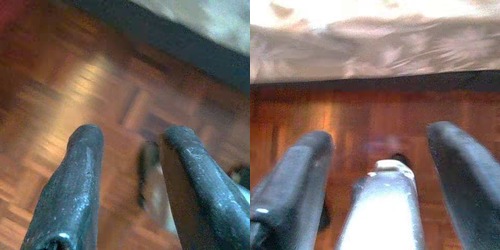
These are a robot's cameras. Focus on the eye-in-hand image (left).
Prompt: What's the spatial distance between the surface at <124, 231> and the parquet floor at <51, 103> in centimeters?
Response: Approximately 45.2 centimeters.

Prompt: depth from camera for the parquet floor at <51, 103>
I need it in centimeters.
Response: Approximately 63.0 centimeters.

Prompt: At what distance from the camera does the surface at <12, 172> appear in centimeters?
Response: Approximately 61.6 centimeters.

Prompt: what depth is the surface at <249, 184> at
I need it in centimeters.
Response: Approximately 64.3 centimeters.

Prompt: please estimate depth for the surface at <203, 165>
I need it in centimeters.
Response: Approximately 6.7 centimeters.

Prompt: The surface at <38, 99> and the surface at <249, 184>: distance in centimeters?
Response: Approximately 68.7 centimeters.

Prompt: Which is the more distant of the surface at <180, 23> and the surface at <124, 231>?
Response: The surface at <124, 231>.

